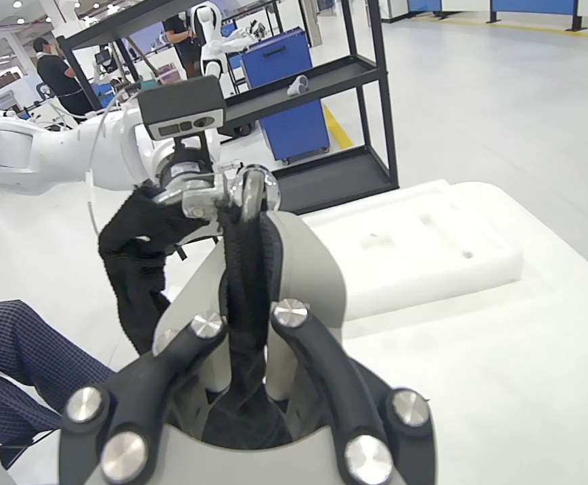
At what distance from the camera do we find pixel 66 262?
6.581ft

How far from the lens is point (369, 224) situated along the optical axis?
517mm

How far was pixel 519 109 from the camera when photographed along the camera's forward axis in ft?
6.547

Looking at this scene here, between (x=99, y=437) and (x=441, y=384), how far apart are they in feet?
1.186

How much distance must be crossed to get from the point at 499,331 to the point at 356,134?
1862 mm

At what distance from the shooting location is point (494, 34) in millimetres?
3274

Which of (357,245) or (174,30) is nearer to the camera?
(357,245)

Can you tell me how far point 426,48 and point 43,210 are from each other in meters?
4.293

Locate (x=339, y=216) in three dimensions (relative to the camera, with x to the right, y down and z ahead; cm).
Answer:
(6.6, -4.3, 54.2)

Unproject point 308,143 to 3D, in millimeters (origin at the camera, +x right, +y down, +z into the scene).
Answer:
(62, -601, 1957)

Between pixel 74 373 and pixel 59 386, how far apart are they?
51 millimetres

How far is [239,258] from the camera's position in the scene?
9.5 cm

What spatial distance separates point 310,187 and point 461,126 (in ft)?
4.552

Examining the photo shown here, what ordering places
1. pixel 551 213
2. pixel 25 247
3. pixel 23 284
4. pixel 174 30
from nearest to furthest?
pixel 551 213, pixel 23 284, pixel 25 247, pixel 174 30

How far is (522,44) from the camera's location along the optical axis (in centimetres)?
284.4

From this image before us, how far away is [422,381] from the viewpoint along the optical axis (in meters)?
0.357

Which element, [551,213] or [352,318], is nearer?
[352,318]

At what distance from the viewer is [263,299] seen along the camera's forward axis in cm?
10.0

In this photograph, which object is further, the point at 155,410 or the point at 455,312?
the point at 455,312

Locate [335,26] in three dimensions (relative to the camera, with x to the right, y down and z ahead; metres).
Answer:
(0.521, -2.839, 4.200)

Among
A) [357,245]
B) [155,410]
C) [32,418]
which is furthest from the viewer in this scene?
[32,418]

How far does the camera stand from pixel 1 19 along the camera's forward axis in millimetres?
4315

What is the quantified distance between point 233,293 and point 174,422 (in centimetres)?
4.0
